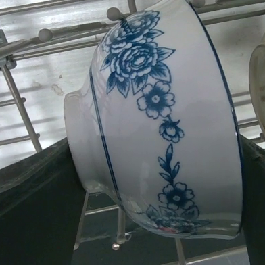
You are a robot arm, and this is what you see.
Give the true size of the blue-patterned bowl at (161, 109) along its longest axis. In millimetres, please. It's about 90 millimetres long.
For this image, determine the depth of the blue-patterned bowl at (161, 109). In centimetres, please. I'd say 9.6 centimetres.
